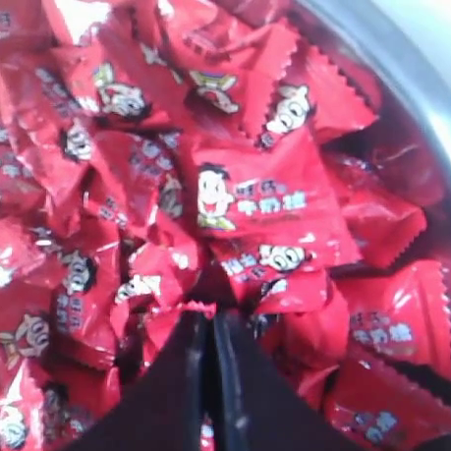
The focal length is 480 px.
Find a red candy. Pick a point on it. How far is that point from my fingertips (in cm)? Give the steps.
Where the fingertips would meet: at (210, 343), depth ≈ 12.0 cm
Red candy: at (398, 311), depth ≈ 11.9 cm
Forward = object depth - fingertip depth = 11.9 - 12.0 = -0.1 cm
Right of the fingertips ≈ 4.6 cm
Down from the fingertips ≈ -0.8 cm
Straight-line distance = sqrt(forward^2 + right^2 + down^2) = sqrt((-0.1)^2 + 4.6^2 + (-0.8)^2) = 4.7 cm
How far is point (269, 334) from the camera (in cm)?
12.4
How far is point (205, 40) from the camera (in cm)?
11.1
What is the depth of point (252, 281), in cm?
12.4
